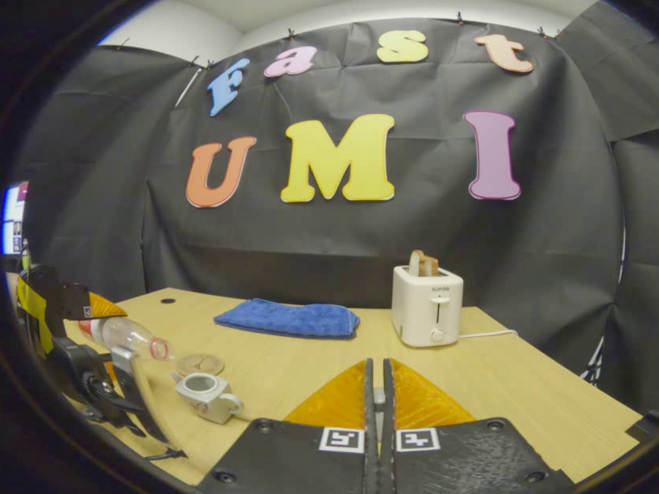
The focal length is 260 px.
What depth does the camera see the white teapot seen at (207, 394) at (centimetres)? Approximately 21.5 cm.
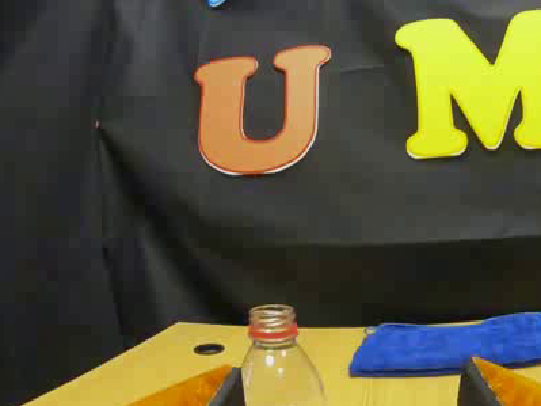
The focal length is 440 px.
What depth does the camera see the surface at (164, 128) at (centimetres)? Approximately 90.3 cm.
